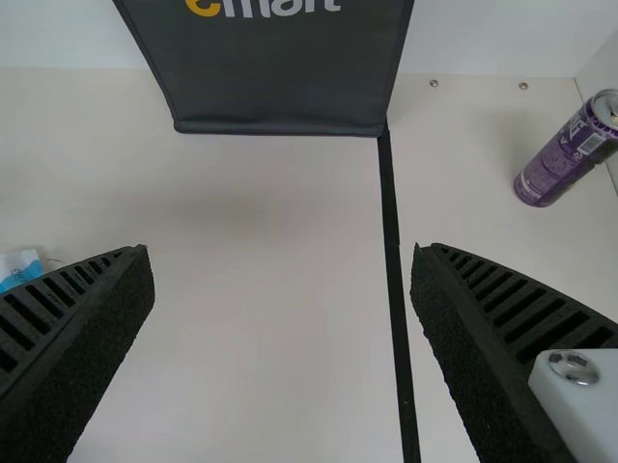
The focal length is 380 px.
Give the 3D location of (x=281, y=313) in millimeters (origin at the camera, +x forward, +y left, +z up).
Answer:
(432, 32, -93)

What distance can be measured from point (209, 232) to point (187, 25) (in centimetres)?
23.1

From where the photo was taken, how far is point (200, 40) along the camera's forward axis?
40.8 centimetres

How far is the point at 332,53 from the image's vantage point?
16.64 inches

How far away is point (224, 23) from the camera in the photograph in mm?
388

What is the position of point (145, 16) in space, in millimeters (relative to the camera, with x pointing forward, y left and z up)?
(383, 168, 219)

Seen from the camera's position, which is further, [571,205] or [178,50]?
[571,205]

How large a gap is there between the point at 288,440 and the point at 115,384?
7.50 inches

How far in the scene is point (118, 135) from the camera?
0.54 meters

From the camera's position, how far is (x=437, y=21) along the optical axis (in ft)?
1.71

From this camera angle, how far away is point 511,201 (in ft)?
1.65

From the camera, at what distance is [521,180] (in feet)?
1.61

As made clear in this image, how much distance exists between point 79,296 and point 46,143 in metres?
0.56

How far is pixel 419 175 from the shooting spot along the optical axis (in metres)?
0.52

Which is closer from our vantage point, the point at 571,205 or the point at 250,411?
the point at 250,411

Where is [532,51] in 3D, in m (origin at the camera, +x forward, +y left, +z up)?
(0.562, -0.334, 0.269)

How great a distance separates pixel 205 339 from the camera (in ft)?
1.37

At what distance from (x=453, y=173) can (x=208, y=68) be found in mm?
344

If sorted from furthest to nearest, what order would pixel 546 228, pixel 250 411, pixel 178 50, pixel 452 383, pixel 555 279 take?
pixel 546 228, pixel 555 279, pixel 178 50, pixel 250 411, pixel 452 383

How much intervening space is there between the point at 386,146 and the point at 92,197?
1.321 feet

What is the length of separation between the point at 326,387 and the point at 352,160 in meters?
0.29

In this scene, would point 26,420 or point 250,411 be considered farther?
point 250,411

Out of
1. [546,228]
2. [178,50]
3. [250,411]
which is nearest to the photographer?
[250,411]
